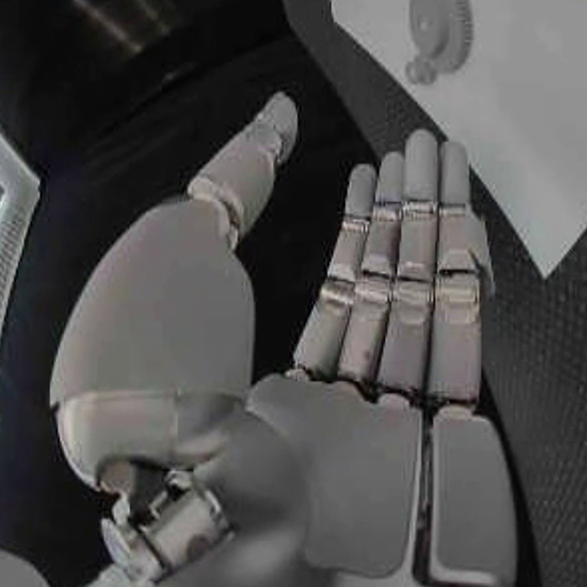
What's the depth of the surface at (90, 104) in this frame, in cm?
100.8cm from the camera.
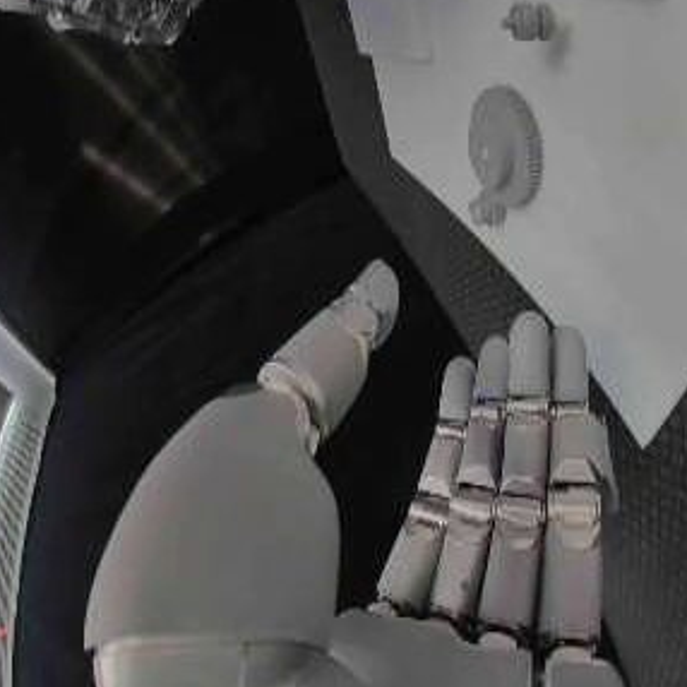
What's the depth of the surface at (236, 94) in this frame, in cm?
107.4cm from the camera.
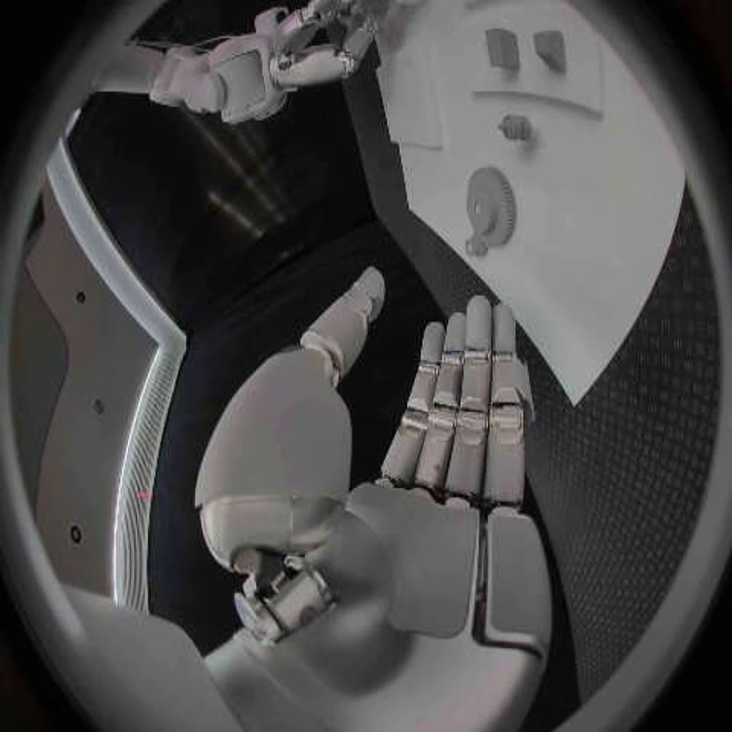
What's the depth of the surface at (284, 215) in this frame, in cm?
110.5cm from the camera.
